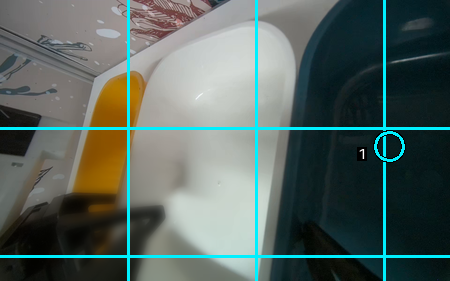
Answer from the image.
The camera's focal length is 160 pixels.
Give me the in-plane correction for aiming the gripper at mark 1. right by 11.0 centimeters, up by 3.6 centimeters
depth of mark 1 10.4 centimeters
